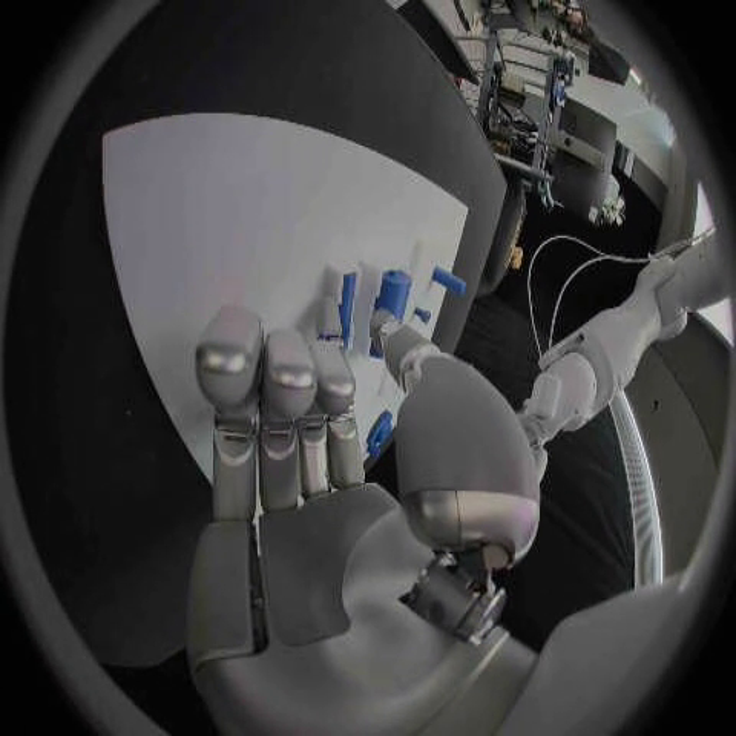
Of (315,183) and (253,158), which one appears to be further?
(315,183)

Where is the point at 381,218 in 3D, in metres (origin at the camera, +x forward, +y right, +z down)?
(0.144, 0.014, -0.092)

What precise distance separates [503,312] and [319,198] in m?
2.623

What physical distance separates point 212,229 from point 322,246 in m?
0.066

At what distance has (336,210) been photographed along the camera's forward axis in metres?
0.114

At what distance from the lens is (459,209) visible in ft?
0.784

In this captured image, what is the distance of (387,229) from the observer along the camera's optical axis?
0.154 m

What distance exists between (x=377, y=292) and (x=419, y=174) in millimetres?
101

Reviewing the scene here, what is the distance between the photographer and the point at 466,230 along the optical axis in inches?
12.16

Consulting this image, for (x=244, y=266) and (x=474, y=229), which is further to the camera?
(x=474, y=229)

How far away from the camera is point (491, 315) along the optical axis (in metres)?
1.912

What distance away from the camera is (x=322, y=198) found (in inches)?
4.08

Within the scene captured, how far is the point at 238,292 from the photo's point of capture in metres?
0.092

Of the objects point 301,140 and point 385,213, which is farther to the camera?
point 385,213

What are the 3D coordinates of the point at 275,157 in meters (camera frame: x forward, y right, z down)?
(0.074, -0.042, -0.080)

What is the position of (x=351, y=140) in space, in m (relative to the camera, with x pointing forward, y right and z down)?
(0.099, -0.007, -0.113)

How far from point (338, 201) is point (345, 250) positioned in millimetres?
29

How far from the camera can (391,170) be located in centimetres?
13.0

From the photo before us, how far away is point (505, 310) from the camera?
2.107 m

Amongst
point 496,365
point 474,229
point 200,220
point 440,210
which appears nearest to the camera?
point 200,220

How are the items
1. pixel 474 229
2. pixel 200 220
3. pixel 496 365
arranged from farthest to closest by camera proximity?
pixel 496 365, pixel 474 229, pixel 200 220

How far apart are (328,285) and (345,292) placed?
15mm

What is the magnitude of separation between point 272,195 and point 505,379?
5.450 feet
